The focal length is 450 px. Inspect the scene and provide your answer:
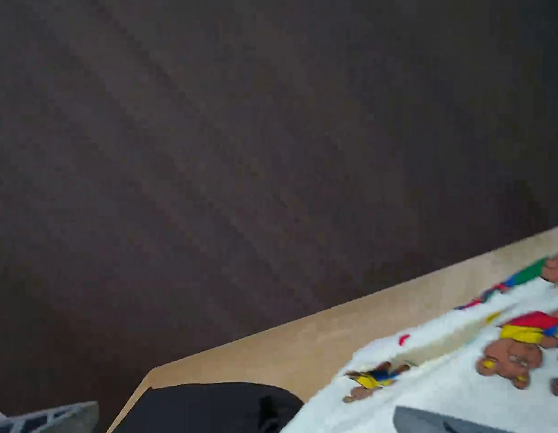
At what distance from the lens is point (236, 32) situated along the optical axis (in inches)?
35.69

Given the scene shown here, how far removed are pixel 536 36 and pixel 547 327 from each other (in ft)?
2.210

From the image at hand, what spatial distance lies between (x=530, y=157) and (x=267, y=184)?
558 millimetres

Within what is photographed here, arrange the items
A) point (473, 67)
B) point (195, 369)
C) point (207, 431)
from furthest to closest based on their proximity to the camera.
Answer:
point (473, 67), point (195, 369), point (207, 431)

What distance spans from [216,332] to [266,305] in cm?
30.4

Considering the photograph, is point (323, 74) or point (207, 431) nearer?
point (207, 431)

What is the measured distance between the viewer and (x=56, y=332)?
7.352 feet

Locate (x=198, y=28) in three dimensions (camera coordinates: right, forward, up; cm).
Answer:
(-16.2, 93.1, 39.1)

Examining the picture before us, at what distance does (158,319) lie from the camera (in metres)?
1.677

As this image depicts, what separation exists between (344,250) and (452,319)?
34.03 inches

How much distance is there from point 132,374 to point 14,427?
7.597 ft

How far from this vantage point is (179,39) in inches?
37.97

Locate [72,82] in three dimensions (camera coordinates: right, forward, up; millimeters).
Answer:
(-540, 1148, 366)

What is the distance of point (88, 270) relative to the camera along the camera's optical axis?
1676 mm

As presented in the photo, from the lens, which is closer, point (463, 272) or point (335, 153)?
point (463, 272)

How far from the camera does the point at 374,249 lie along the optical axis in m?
1.070

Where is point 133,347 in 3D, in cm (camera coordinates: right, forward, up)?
(-66.6, 192.9, -58.6)

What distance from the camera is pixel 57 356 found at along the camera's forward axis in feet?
7.296

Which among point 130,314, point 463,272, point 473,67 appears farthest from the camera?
point 130,314

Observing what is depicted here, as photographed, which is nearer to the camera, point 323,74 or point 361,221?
point 323,74

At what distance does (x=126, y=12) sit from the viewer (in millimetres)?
973

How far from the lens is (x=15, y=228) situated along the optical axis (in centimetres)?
174.5

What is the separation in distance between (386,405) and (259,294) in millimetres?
1136
